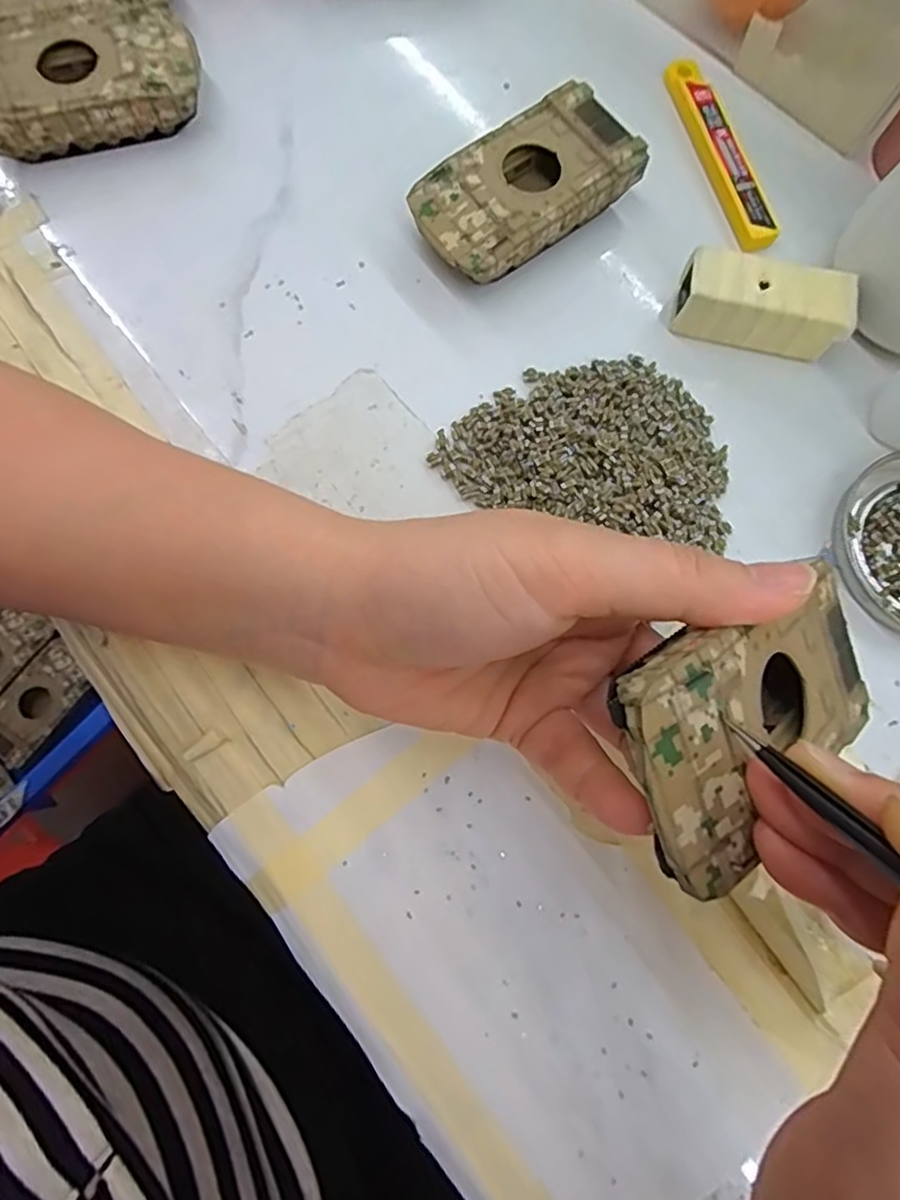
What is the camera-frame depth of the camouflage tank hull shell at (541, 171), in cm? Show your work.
Edge pixels: (430, 247), (619, 122)
True span across the view ≈ 9.8 cm
Span in the image = √((619 − 430)² + (247 − 122)²) = 227 px
Focal length ≈ 640 px
Depth = focal length × true span ÷ span in the image = 640 × 9.8 ÷ 227 = 27.6 cm
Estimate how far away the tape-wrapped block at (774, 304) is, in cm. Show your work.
Edge pixels: (678, 287), (857, 322)
True span across the view ≈ 7.5 cm
Span in the image = √((857 − 678)² + (322 − 287)²) = 182 px
Depth = focal length × true span ÷ span in the image = 640 × 7.5 ÷ 182 = 26.4 cm
